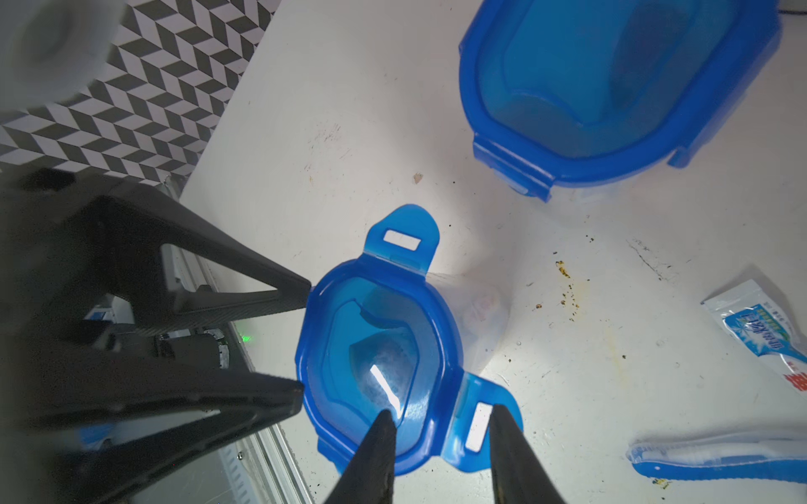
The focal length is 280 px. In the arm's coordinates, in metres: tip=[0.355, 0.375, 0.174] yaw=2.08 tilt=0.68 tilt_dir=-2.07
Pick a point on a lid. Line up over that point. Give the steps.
Lid: pixel (595, 86)
Spot straight below the gripper: (437, 412)
Error right in the picture ≈ 0.054 m
Error up in the picture ≈ 0.104 m
Picture right, in the arm's axes = (cos(yaw), sin(yaw)) = (cos(2.08), sin(2.08)) = (-0.487, 0.873)
Picture up, in the arm's axes = (-sin(yaw), cos(yaw)) = (-0.873, -0.487)
Move = error right × picture right + error up × picture up = 0.054 × (-0.487, 0.873) + 0.104 × (-0.873, -0.487) = (-0.117, -0.004) m
Target = tip + move = (0.355, 0.375) + (-0.117, -0.004) = (0.238, 0.371) m
Distance to move = √((-0.117)² + (-0.004)²) = 0.117 m
Lined up before moving (within 0.02 m)? 0.117 ≥ 0.02, so no
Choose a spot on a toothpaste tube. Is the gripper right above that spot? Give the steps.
Toothpaste tube: pixel (744, 310)
Spot straight below the gripper: (437, 412)
Error right in the picture ≈ 0.150 m
Error up in the picture ≈ 0.033 m
Picture right, in the arm's axes = (cos(yaw), sin(yaw)) = (cos(2.08), sin(2.08)) = (-0.487, 0.873)
Picture up, in the arm's axes = (-sin(yaw), cos(yaw)) = (-0.873, -0.487)
Move = error right × picture right + error up × picture up = 0.150 × (-0.487, 0.873) + 0.033 × (-0.873, -0.487) = (-0.102, 0.115) m
Target = tip + move = (0.355, 0.375) + (-0.102, 0.115) = (0.253, 0.490) m
Distance to move = √((-0.102)² + 0.115²) = 0.154 m
Lined up (within 0.02 m)? 0.154 ≥ 0.02, so no
